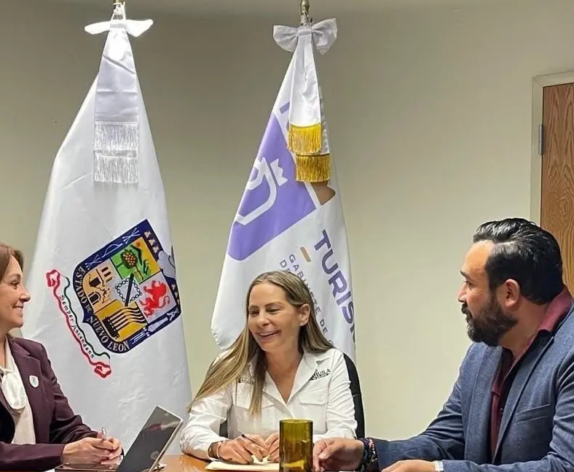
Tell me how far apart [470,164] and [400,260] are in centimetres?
56

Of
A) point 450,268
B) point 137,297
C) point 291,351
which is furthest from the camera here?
point 450,268

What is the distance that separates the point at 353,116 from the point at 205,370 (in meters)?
1.46

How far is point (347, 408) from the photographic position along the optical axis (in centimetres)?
251

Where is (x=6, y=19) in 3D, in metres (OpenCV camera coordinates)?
(-1.24, -0.96, 3.62)

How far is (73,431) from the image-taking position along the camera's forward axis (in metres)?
2.42

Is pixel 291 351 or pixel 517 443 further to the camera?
pixel 291 351

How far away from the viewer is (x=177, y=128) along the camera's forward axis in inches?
159

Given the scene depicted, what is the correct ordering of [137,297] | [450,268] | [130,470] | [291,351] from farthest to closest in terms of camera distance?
[450,268] → [137,297] → [291,351] → [130,470]

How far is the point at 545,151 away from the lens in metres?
3.50

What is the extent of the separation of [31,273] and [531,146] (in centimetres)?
214

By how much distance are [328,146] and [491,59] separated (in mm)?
958

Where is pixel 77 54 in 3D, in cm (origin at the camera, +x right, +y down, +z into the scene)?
(-98, -85, 380)

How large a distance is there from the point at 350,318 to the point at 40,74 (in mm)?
1794

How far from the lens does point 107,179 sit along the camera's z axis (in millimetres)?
3032

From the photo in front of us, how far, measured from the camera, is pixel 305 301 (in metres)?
2.66

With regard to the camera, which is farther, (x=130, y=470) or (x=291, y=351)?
(x=291, y=351)

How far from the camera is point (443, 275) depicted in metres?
3.78

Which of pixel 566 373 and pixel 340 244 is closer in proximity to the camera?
pixel 566 373

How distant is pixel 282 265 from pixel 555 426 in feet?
5.53

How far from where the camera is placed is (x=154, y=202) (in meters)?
3.12

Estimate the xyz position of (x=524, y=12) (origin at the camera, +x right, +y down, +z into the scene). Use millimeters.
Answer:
(1036, -974, 3580)

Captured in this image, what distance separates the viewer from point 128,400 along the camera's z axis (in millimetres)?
3034
